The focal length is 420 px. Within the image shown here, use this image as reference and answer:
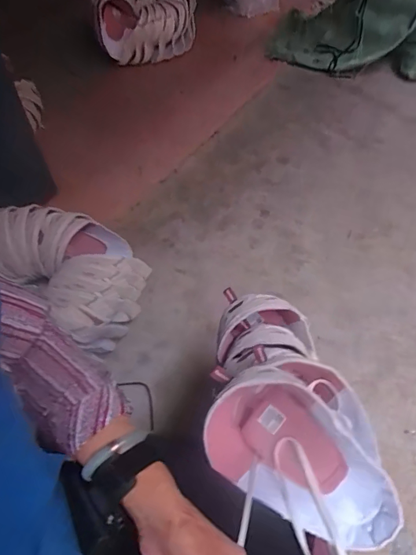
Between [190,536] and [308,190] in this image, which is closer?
[190,536]

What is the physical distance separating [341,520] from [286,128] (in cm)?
129.0

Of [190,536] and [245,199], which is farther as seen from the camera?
[245,199]

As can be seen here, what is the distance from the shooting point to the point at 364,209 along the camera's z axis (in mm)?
1239

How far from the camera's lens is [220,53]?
182.2 cm

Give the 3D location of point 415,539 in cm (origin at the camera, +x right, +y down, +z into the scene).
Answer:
(38.4, 48.5, 73.0)

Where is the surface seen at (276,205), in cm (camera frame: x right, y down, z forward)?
(20.0, -20.6, 123.5)

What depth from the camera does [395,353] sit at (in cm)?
94.5

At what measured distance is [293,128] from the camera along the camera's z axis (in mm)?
1456

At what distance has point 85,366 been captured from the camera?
39.2cm

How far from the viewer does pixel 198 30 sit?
1857 mm

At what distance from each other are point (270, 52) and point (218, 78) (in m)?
0.248

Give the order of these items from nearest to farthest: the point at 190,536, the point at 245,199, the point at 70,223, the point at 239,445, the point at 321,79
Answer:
the point at 190,536, the point at 239,445, the point at 70,223, the point at 245,199, the point at 321,79

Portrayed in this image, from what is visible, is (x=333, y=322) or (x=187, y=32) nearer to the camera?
(x=333, y=322)

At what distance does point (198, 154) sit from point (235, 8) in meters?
0.929

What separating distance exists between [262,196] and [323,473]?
95.0 cm

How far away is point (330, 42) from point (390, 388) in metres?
1.418

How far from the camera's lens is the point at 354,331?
3.251 feet

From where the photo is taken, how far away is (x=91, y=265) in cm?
88.8

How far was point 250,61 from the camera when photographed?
1.760 metres

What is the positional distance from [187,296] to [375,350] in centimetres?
46.6

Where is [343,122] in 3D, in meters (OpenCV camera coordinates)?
(0.473, -0.534, 1.478)

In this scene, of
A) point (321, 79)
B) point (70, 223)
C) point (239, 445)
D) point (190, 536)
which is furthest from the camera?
point (321, 79)
